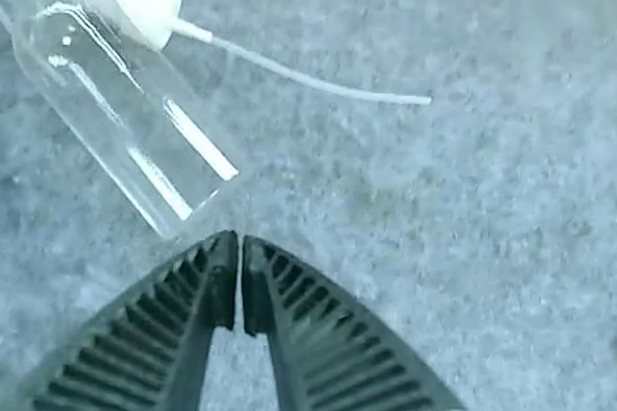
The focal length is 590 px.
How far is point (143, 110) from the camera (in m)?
0.233
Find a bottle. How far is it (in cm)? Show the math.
Pixel: (117, 92)
Opposite edges: (68, 124), (156, 52)
Size in the image = sqrt((156 - 68)^2 + (124 - 52)^2) = 114 px
Physical size: about 4.5 cm
Distance from the camera = focal length * physical size / size in the image = 590 * 4.5 / 114 = 23.3 cm
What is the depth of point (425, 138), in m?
0.262
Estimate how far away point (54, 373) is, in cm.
8.5
